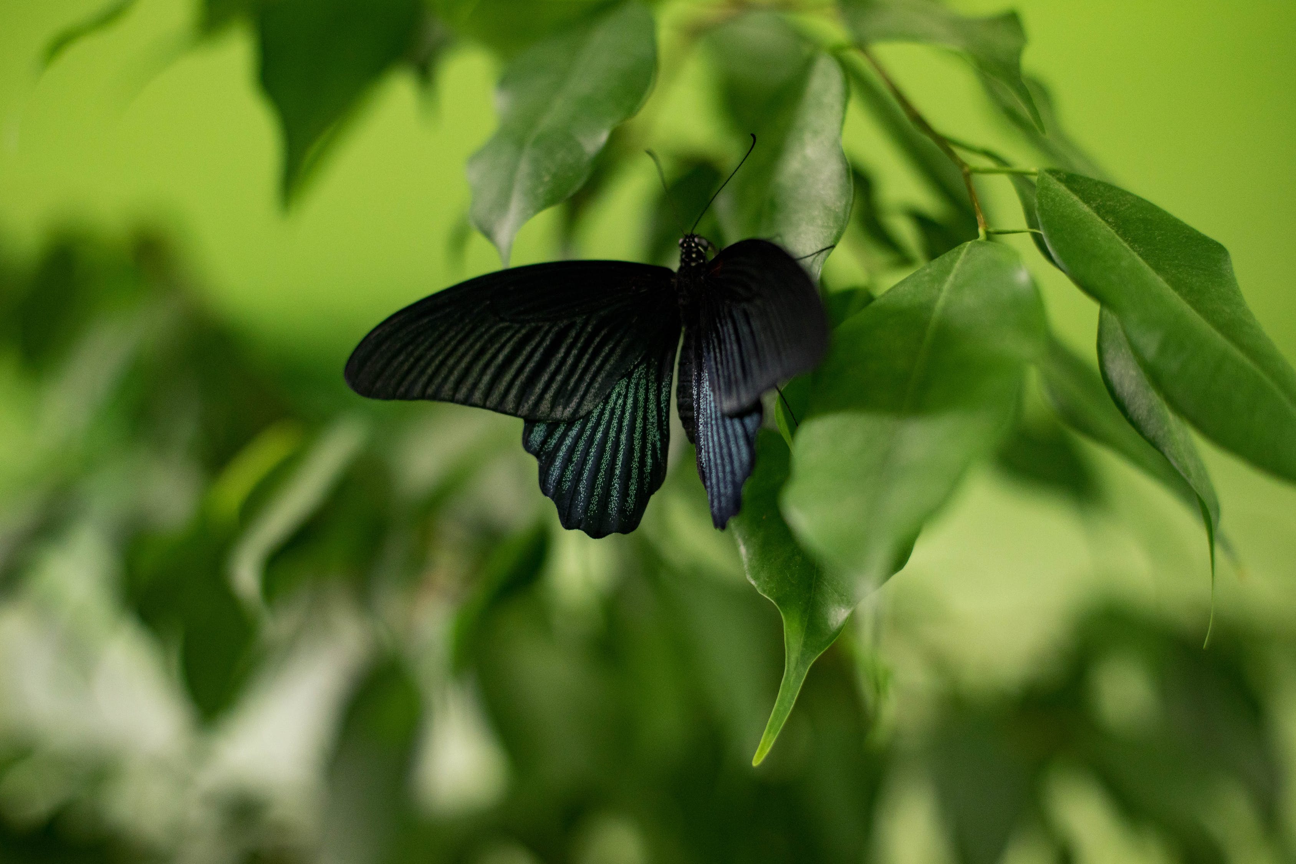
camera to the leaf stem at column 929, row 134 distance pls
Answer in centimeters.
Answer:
I'd say 23.3 centimeters.
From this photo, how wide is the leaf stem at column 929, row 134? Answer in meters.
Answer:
My estimate is 0.003 meters.
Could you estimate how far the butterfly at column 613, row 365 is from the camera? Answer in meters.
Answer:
About 0.222 meters from the camera.
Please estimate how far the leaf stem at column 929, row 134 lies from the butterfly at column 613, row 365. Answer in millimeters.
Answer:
86 millimeters or so.
